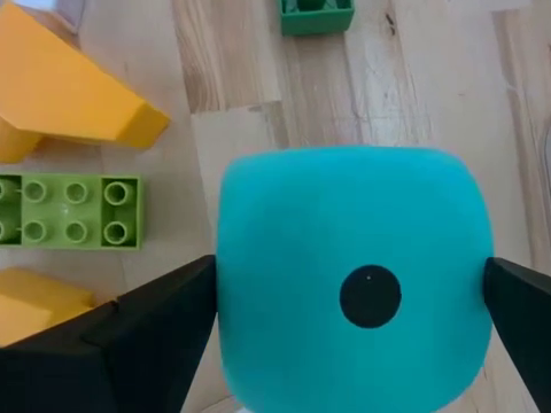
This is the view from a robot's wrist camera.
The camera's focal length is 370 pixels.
> The yellow block located at (22, 72) relative to the end effector axis, up/down, as seen from the wrist camera in centimeters?
5.4 centimeters up in the wrist view.
> Report the depth value at the yellow block located at (22, 72). Give it in centimeters.
The yellow block located at (22, 72) sits about 14.1 centimeters away.
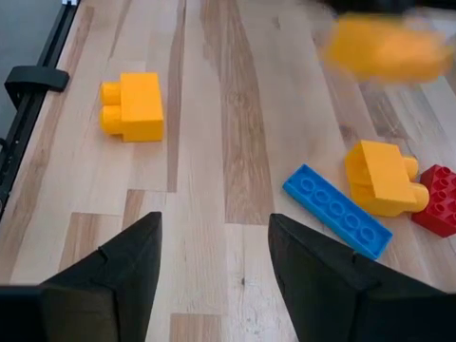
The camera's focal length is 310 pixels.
> The blue block located at (368, 237) relative to the end effector axis, up/down, as seen from the wrist camera in centimeters?
9.1 centimeters down in the wrist view.
> Report the depth value at the yellow block located at (131, 98). Give it in centimeters.
The yellow block located at (131, 98) sits about 29.1 centimeters away.
